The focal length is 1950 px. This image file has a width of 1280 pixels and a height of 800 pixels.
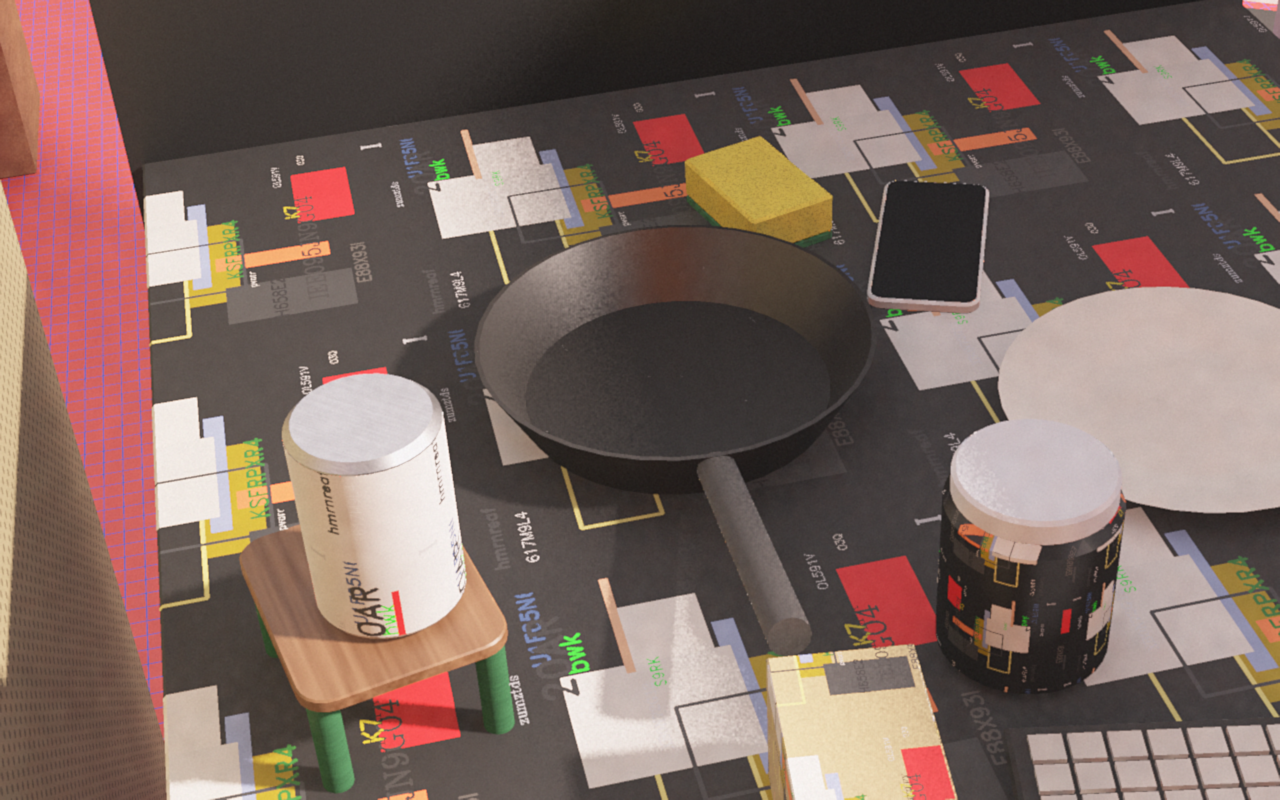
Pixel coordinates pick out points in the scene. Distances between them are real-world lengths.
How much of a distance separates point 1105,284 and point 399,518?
566mm

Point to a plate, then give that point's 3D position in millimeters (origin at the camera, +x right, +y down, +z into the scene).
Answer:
(1162,391), at (311, -5, 1162)

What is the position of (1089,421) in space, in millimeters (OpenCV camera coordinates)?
(263, 13, 1143)

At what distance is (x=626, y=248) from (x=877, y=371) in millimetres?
183

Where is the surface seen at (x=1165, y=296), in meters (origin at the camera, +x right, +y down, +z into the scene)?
(0.328, -0.065, 1.220)

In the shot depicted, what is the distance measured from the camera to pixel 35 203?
303.3 cm

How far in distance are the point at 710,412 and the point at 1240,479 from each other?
306 mm

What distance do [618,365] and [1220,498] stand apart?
36.8 centimetres

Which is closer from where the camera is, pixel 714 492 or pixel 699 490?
pixel 714 492

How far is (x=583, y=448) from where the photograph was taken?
1082 millimetres

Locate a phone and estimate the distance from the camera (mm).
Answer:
(929,247), 1290 mm

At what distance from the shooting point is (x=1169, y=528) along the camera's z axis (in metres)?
1.072

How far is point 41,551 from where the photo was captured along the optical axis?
133.9 centimetres

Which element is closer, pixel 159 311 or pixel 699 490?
pixel 699 490

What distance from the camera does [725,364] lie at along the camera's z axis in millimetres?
1206

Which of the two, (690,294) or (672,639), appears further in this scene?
(690,294)

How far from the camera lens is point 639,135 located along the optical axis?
1443mm

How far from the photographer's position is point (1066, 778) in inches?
35.95

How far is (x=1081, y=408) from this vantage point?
1.153 meters
